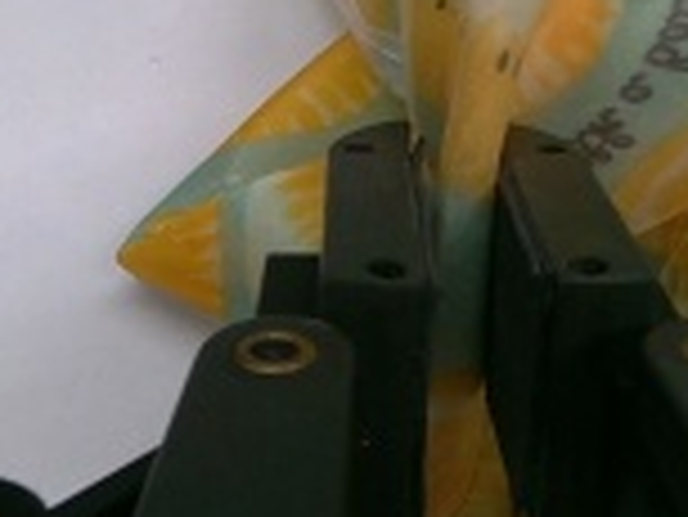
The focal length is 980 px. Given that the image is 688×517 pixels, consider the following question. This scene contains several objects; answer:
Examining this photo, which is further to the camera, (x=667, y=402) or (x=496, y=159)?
(x=496, y=159)

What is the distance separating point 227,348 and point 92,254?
6.7cm

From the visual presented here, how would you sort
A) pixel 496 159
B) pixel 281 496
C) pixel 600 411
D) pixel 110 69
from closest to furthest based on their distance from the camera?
1. pixel 281 496
2. pixel 600 411
3. pixel 496 159
4. pixel 110 69

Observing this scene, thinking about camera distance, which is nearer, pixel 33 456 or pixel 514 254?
pixel 514 254

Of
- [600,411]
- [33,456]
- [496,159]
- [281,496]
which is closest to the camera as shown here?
[281,496]

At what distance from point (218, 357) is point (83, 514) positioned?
1.4 centimetres

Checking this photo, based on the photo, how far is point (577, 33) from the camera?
0.12m

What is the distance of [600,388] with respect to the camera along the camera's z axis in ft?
0.26

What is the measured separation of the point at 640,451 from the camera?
0.07 meters

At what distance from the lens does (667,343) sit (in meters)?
0.07

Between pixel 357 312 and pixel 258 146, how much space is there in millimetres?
47

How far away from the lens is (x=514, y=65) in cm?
10.6

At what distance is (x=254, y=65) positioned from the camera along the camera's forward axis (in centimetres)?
14.8

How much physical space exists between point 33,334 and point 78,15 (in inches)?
2.10

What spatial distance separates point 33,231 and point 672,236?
0.09 meters

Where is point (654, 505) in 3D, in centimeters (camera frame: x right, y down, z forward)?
(2.3, 1.8, 7.3)

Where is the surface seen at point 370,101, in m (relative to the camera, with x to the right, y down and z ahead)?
(0.004, -0.021, 0.126)

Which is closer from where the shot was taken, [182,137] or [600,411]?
[600,411]

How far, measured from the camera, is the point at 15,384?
0.419 ft

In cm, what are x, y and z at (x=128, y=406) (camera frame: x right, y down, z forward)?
(-2.7, 1.9, 12.6)

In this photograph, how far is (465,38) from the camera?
10.4cm

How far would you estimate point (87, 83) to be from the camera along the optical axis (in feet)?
0.48

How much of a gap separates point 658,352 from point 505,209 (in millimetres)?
25
